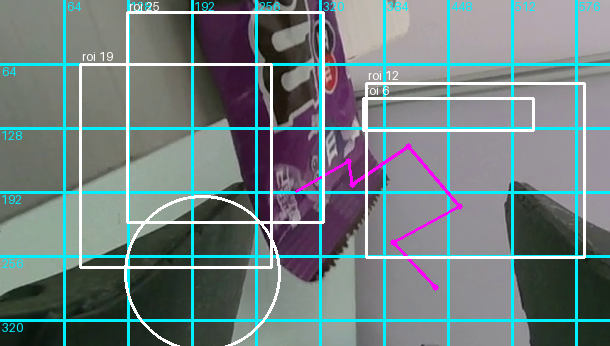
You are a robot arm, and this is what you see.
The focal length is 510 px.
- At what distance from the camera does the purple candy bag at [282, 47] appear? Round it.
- 0.12 m
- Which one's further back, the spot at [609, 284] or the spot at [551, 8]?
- the spot at [551, 8]
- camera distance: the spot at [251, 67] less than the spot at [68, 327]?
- no
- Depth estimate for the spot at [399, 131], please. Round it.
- 0.94 m
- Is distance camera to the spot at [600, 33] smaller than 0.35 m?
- no
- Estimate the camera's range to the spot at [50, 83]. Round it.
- 0.09 m
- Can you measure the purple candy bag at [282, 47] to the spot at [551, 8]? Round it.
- 0.59 m
